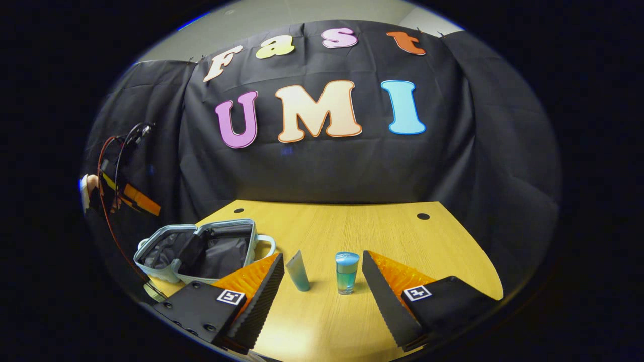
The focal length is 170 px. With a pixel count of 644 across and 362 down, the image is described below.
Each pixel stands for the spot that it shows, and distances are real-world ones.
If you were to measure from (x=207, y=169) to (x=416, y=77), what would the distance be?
1266 millimetres

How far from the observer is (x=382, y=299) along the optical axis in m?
0.080

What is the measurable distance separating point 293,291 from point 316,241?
21.5 centimetres

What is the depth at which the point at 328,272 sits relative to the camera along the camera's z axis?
1.143 ft

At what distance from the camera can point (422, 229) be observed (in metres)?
0.469

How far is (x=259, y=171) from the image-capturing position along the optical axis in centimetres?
73.7

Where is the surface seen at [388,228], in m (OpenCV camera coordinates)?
(0.230, 0.167, 0.515)

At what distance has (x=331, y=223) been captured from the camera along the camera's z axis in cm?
58.2

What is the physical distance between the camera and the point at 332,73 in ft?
1.889

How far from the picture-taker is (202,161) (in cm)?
78.0

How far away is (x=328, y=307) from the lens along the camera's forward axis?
23.9 centimetres

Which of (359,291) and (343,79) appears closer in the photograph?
(359,291)

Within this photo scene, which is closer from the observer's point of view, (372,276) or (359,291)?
(372,276)

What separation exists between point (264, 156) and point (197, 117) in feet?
2.037

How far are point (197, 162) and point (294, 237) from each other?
836mm

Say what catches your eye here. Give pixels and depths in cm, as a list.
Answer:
- suitcase (200, 251): 35.8 cm

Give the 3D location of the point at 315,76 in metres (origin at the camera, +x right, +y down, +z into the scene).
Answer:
(-0.033, -0.586, 0.591)

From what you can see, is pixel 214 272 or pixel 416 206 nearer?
pixel 214 272
